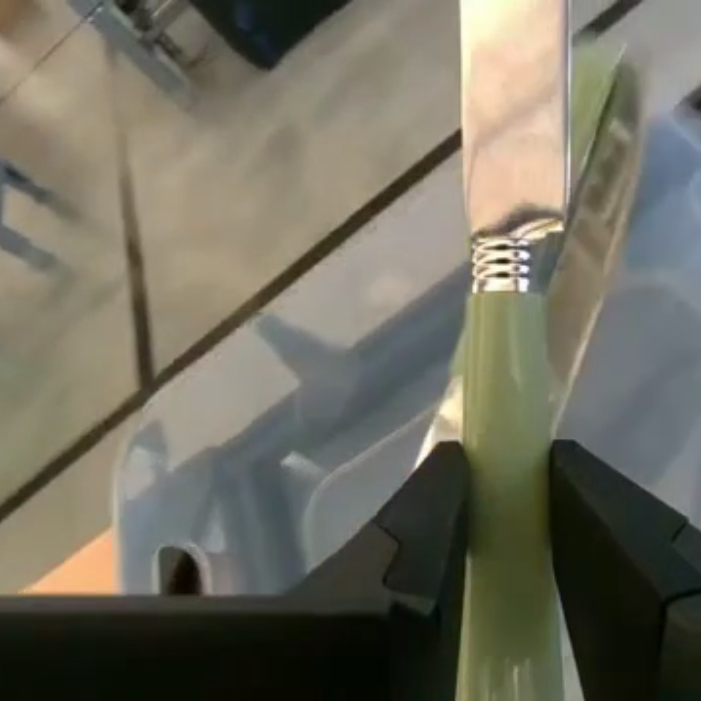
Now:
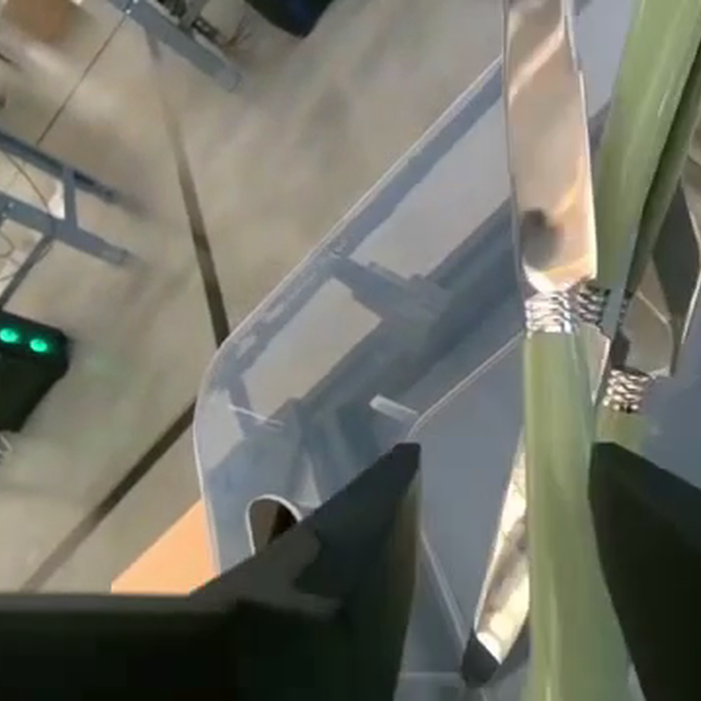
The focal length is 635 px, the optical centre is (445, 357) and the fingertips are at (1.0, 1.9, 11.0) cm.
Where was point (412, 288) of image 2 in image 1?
[335, 356]
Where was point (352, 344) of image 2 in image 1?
[272, 402]
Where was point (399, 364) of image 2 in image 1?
[315, 424]
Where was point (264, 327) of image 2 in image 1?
[192, 376]
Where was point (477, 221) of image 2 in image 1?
[406, 300]
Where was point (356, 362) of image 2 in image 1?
[274, 418]
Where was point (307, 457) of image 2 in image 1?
[217, 503]
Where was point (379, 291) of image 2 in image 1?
[303, 356]
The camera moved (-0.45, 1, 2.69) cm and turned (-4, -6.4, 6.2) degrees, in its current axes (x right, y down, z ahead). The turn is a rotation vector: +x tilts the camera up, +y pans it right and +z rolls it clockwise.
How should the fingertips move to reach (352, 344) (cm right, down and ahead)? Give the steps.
Same point in image 1: (272, 402)
Lens distortion: small
Without the rotation = (272, 402) rotated by (4, 6.4, -6.2) degrees = (350, 371)
Disparity in y = 371 − 344 = 27 px
Pixels from centre = 371 − 357 = 14 px
Depth = (focal length × move down − pixels from centre × move ahead) ÷ disparity = (635 × 1 − 14 × 2.69) ÷ 27 = (635 − 37.66) ÷ 27 = 597.34 ÷ 27 = 22.1 cm
Right of the camera = (x − centre x) × depth ÷ focal length = (352 − 445) × 22.1 ÷ 635 = -3.2 cm
Down from the camera = (y − centre y) × depth ÷ focal length = (344 − 357) × 22.1 ÷ 635 = -0.5 cm
Offset = (right, down, depth) − fingertips = (-3.2, -0.5, 22.1) − (1.0, 1.9, 11.0) = (-4.2, -2.4, 11.1) cm
Between the fingers? no
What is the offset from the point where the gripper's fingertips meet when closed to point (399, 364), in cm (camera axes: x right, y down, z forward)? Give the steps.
Same point in image 1: (315, 424)
Lens distortion: small
Without the rotation = (315, 424) rotated by (4, 6.4, -6.2) degrees = (393, 388)
Disparity in y = 388 − 364 = 24 px
Pixels from centre = 388 − 357 = 31 px
Depth = (focal length × move down − pixels from centre × move ahead) ÷ disparity = (635 × 1 − 31 × 2.69) ÷ 24 = (635 − 83.39) ÷ 24 = 551.61 ÷ 24 = 23.0 cm
Right of the camera = (x − centre x) × depth ÷ focal length = (399 − 445) × 23.0 ÷ 635 = -1.7 cm
Down from the camera = (y − centre y) × depth ÷ focal length = (364 − 357) × 23.0 ÷ 635 = 0.3 cm
Offset = (right, down, depth) − fingertips = (-1.7, 0.3, 23.0) − (1.0, 1.9, 11.0) = (-2.7, -1.6, 12.0) cm
Between the fingers? no
